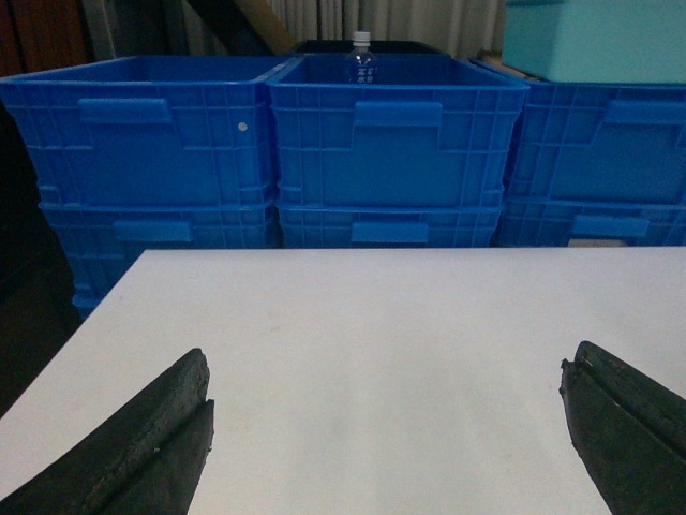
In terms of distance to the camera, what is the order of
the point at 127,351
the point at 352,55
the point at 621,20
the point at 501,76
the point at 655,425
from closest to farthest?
the point at 655,425 < the point at 127,351 < the point at 621,20 < the point at 501,76 < the point at 352,55

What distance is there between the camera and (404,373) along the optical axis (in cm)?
39.4

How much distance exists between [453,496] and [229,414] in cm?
18.1

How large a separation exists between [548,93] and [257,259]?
16.77 inches

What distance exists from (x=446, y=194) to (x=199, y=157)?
0.318 m

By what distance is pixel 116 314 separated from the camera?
1.529 feet

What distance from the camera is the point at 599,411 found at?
0.091 meters

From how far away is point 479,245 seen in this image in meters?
0.620

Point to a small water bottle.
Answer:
(363, 56)

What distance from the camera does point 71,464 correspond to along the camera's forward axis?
0.066 meters

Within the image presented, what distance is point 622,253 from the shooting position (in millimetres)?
590

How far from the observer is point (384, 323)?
0.460 meters

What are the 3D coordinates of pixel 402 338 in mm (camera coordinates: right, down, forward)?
(48, 71, 438)

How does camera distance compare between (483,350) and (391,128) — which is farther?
(391,128)

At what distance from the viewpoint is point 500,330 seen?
45.1cm

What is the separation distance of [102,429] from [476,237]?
584 millimetres

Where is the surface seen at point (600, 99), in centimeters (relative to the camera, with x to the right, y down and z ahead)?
(31.0, -21.4, 54.6)

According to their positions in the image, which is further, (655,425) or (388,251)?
(388,251)
